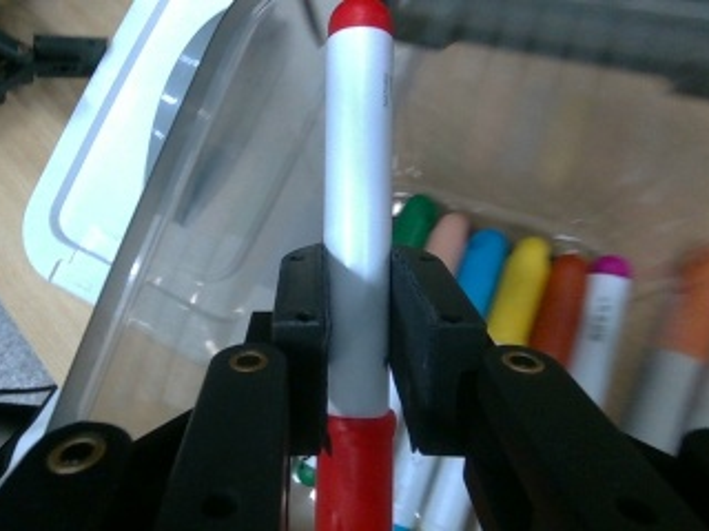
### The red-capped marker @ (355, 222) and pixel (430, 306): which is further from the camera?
the red-capped marker @ (355, 222)

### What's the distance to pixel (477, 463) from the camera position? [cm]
7.4 centimeters

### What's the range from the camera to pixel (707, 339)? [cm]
20.0 centimeters

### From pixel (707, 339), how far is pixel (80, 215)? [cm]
30.3 centimeters

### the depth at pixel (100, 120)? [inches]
10.5 inches

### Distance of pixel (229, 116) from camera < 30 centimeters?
yes

